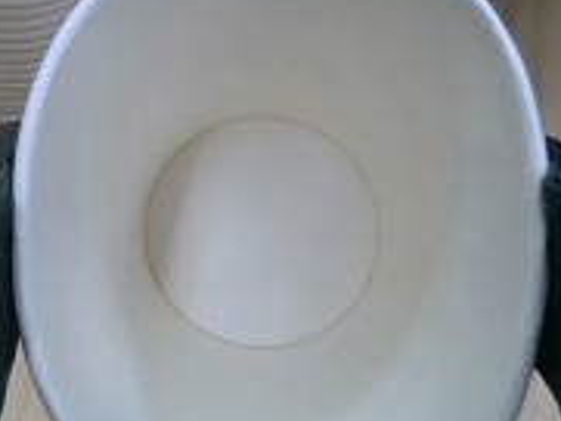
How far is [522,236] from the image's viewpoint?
0.310 feet

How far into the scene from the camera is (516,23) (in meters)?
0.35

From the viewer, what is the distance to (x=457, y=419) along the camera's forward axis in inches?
3.62

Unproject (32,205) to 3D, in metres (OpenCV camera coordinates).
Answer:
(-0.032, -0.001, 0.082)

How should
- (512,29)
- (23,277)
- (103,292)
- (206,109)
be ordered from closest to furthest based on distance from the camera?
(23,277) < (103,292) < (206,109) < (512,29)

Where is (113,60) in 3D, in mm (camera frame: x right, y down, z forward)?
(-24, -21, 92)

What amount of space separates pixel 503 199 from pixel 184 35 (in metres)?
0.05

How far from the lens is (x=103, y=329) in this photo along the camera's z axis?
9.8 centimetres

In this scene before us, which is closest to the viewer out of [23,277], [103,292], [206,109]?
[23,277]

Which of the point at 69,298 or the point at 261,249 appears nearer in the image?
the point at 69,298

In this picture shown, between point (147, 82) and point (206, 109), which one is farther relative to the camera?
point (206, 109)

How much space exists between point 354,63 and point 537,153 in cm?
3.4

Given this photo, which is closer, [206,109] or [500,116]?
[500,116]

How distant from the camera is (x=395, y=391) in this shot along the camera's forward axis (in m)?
0.10

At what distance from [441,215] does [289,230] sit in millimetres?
36

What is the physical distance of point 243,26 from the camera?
10.6 centimetres

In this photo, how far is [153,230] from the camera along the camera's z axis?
137 mm

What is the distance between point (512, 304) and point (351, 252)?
45mm

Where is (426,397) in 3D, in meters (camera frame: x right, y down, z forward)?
(0.019, 0.025, 0.098)

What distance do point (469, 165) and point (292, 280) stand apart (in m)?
0.05

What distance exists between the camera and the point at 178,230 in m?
0.14

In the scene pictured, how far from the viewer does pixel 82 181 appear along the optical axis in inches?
3.76

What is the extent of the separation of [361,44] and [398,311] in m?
0.04
